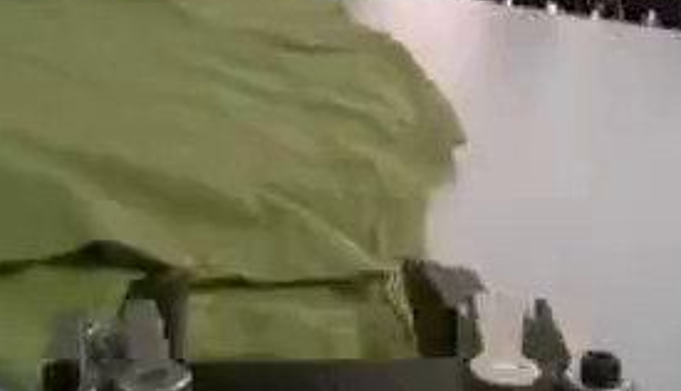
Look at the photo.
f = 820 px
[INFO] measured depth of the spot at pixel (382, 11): 50.5 cm.
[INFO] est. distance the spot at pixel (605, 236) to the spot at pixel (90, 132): 20.4 cm.
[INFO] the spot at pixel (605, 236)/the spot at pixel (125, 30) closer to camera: The spot at pixel (605, 236).
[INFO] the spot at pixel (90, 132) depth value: 32.5 cm.
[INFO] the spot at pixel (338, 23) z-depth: 46.5 cm.
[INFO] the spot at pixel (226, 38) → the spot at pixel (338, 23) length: 7.1 cm.
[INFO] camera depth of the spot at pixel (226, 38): 42.9 cm.
